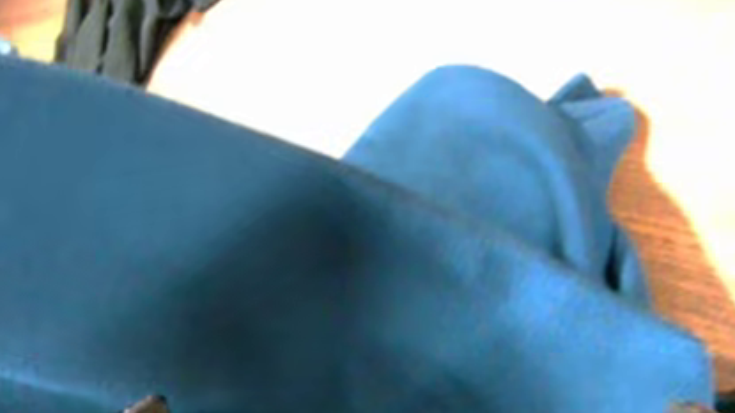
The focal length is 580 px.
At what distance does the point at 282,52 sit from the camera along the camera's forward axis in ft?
1.26

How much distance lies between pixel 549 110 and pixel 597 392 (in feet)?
0.34

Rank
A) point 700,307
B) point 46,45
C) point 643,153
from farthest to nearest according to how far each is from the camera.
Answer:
point 46,45, point 643,153, point 700,307

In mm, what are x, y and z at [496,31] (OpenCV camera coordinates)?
(64, -87, 280)

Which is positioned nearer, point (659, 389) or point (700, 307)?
point (659, 389)

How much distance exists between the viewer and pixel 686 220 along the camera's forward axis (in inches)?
8.12

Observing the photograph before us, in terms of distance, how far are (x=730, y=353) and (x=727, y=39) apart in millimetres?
119

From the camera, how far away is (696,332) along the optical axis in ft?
0.65

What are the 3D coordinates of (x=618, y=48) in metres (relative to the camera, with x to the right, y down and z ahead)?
(0.108, -0.068, 0.237)

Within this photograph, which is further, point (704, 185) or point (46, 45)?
point (46, 45)

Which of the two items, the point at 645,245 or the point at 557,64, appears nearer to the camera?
the point at 645,245

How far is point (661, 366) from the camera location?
0.17 m

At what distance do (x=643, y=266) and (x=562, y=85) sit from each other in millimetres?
89

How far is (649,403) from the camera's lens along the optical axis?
0.17 metres

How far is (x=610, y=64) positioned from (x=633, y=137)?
0.04 m

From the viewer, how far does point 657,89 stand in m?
0.22

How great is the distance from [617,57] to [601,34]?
1.4cm

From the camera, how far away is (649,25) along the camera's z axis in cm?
23.0

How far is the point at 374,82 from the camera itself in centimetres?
32.6

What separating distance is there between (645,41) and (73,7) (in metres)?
0.54

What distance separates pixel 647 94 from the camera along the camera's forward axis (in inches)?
8.88

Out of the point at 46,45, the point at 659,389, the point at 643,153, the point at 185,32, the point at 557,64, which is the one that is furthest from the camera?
the point at 46,45

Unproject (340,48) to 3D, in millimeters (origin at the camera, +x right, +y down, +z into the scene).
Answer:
(-15, -95, 351)
